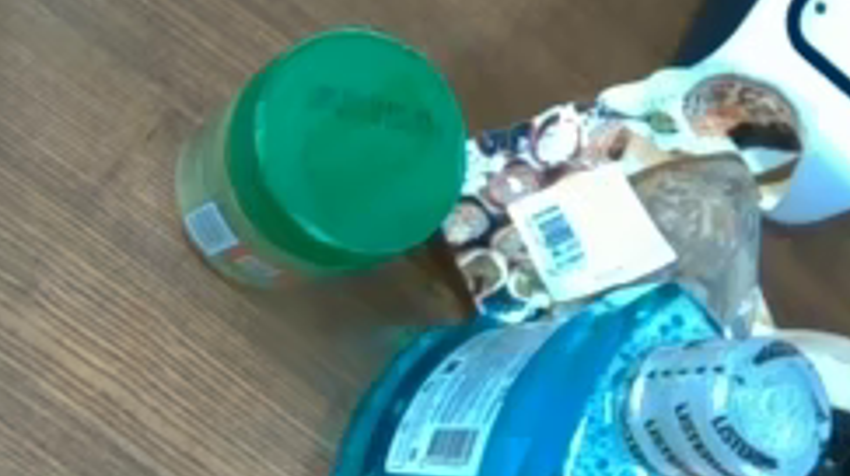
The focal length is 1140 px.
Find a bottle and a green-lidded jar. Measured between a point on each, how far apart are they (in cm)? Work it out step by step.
Bottle: at (533, 425), depth ≈ 27.9 cm
Green-lidded jar: at (316, 176), depth ≈ 31.1 cm
Difference in the image plane ≈ 8.0 cm
Depth difference = 31.1 - 27.9 = 3.2 cm
Straight-line distance = √(difference in the image plane² + depth difference²) = √(8.0² + 3.2²) = 8.6 cm
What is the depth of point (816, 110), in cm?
41.2
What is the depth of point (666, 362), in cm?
26.0
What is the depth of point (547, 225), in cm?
37.0
